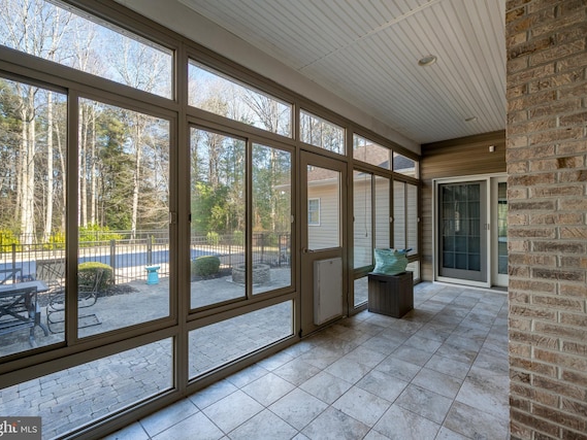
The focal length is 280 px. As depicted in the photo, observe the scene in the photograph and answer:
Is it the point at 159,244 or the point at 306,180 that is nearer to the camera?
the point at 159,244

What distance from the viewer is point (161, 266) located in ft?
7.16

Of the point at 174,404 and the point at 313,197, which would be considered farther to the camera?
the point at 313,197

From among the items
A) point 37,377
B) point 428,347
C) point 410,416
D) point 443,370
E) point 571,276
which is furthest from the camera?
point 428,347

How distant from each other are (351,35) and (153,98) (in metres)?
1.82

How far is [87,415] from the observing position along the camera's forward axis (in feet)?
6.20

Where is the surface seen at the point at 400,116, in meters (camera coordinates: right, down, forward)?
(1.78, -1.71, 4.53)

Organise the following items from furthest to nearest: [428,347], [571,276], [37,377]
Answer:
[428,347] → [37,377] → [571,276]

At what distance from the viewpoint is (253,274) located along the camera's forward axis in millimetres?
2839

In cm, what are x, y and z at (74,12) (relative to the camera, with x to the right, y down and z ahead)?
(-141, -134, 182)

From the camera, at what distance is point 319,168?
3575 millimetres

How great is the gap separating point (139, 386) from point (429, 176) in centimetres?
616

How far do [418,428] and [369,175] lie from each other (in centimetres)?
349

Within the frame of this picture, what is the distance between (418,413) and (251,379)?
1368 mm

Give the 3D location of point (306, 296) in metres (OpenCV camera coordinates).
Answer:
(0.17, 0.93, 3.35)

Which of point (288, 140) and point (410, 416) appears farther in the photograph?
point (288, 140)

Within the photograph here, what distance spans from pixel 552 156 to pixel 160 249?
8.27 feet

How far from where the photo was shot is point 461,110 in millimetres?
4275

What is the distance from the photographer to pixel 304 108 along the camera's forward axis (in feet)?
11.0

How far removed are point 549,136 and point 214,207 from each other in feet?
7.68

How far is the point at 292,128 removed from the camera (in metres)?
3.20

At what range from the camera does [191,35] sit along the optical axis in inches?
89.2

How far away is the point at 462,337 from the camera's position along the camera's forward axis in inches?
128
